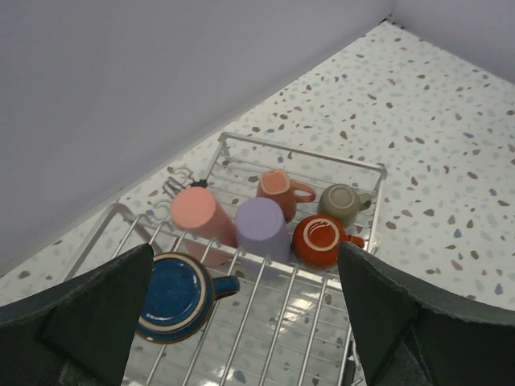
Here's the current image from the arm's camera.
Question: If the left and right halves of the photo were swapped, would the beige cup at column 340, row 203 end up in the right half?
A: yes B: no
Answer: B

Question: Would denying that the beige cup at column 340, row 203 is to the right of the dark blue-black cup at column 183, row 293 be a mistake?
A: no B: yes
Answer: B

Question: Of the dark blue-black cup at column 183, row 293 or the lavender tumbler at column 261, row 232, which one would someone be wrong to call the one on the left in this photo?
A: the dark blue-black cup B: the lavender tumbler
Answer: B

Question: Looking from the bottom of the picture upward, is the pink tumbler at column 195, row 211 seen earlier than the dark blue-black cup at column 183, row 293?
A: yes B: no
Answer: B

